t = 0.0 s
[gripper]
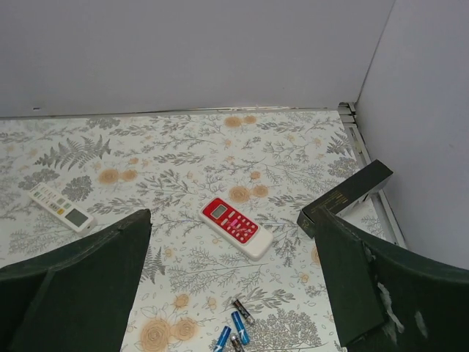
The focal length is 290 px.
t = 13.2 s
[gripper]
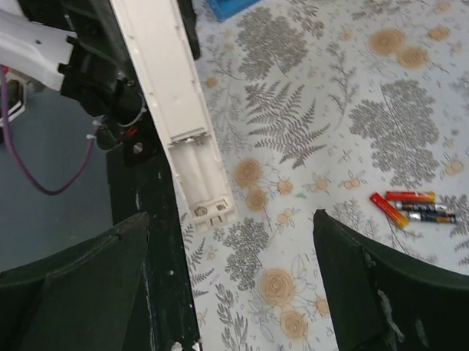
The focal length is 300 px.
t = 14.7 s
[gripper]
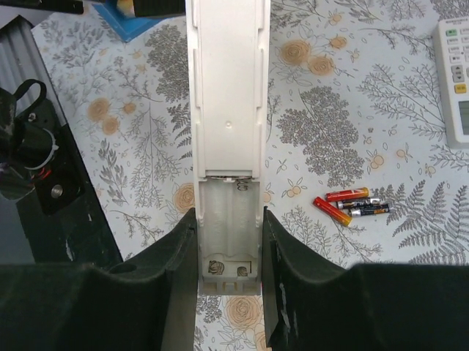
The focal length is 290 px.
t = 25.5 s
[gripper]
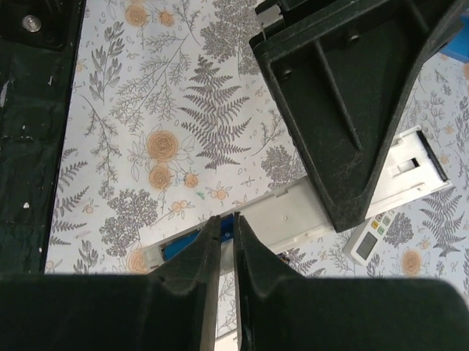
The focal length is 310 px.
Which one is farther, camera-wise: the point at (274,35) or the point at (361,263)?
the point at (361,263)
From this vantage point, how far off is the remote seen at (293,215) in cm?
14.4 cm
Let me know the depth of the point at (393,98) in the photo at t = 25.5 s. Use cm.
12.7 cm
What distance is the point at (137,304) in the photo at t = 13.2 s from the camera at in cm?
40.4 cm
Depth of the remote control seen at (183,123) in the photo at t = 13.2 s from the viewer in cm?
15.8 cm
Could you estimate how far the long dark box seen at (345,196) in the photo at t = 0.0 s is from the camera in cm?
47.7 cm
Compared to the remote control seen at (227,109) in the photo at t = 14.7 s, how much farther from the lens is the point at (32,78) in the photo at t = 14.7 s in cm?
39.4 cm
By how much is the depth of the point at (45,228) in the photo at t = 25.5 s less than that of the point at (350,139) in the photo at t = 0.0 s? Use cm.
29.0 cm
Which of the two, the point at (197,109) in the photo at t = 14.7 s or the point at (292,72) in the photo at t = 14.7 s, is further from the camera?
the point at (292,72) in the photo at t = 14.7 s
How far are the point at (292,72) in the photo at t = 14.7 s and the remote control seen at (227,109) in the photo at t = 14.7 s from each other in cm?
29.7 cm
